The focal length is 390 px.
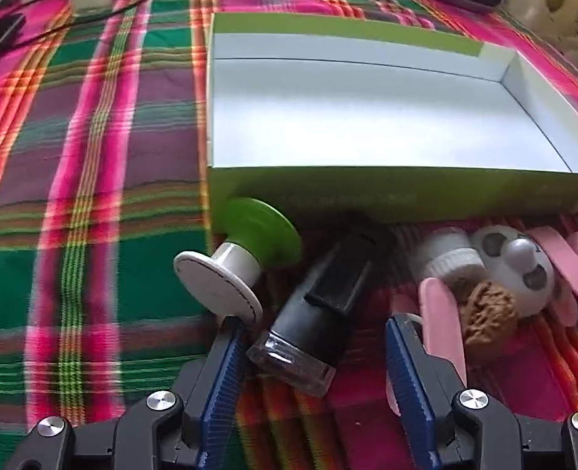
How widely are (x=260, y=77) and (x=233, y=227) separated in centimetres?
13.7

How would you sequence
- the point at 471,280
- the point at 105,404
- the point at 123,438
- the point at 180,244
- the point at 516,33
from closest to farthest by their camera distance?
the point at 123,438 → the point at 105,404 → the point at 471,280 → the point at 180,244 → the point at 516,33

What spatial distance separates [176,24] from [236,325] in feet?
0.861

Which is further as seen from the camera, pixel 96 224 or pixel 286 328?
pixel 96 224

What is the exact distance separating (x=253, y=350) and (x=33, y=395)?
84 millimetres

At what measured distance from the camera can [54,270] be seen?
0.136 metres

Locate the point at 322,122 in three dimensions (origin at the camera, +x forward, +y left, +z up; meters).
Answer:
(0.205, -0.018, 0.062)

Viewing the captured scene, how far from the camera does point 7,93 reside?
20.1 centimetres

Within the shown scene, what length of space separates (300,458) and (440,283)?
0.076m

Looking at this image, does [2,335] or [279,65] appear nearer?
[2,335]

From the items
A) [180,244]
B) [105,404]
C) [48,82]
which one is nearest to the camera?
[105,404]

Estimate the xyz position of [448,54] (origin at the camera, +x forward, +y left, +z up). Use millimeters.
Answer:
(248, -118, 136)

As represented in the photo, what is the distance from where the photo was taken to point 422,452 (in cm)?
7.1

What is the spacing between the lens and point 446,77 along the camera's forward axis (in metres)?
0.259

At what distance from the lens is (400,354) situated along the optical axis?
9.8cm

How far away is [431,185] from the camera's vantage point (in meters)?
0.147

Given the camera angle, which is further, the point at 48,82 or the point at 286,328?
the point at 48,82

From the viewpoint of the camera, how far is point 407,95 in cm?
23.6

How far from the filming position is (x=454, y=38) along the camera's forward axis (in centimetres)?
23.7

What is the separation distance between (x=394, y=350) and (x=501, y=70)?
0.882 feet

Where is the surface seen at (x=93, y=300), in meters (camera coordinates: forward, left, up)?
(0.132, 0.074, -0.025)

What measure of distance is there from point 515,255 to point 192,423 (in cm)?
13.3

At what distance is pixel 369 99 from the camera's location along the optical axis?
22.6 centimetres
